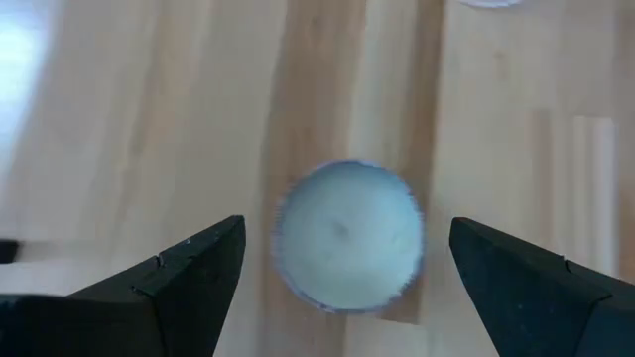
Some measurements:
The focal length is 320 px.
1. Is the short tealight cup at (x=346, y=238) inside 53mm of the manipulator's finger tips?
yes
